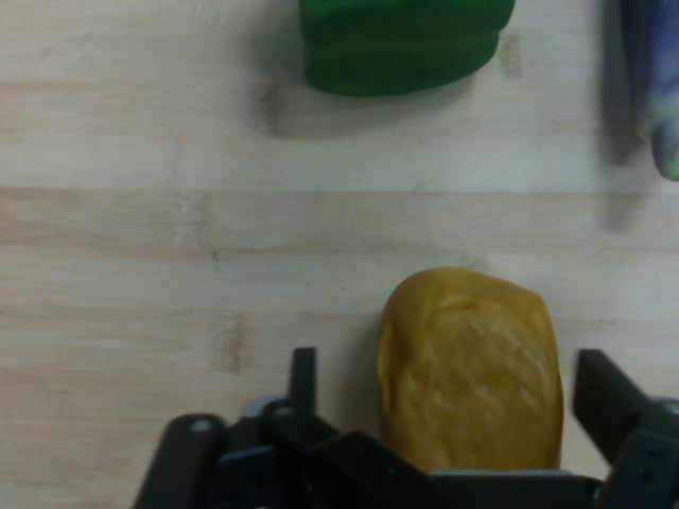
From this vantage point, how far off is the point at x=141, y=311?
Approximately 24.3 centimetres.

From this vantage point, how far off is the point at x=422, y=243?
Approximately 24.3 centimetres.

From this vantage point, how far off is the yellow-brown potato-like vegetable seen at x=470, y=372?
Approximately 18.1 centimetres.

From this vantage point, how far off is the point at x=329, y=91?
Approximately 25.2 centimetres.

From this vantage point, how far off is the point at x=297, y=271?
Approximately 24.3 centimetres.

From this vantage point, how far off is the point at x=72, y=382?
Approximately 23.8 centimetres.

